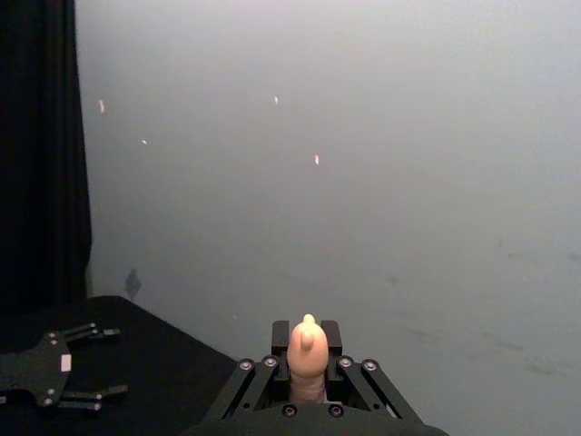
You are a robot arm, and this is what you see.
Input: At what distance from the camera does point (x=413, y=351) appear?
Output: 17.1 inches
Input: Camera-to-point (x=239, y=273) range?
Output: 24.0 inches
Input: Looking at this photo, is point (x=510, y=397) or point (x=279, y=167) farther from where the picture was taken?
Output: point (x=279, y=167)
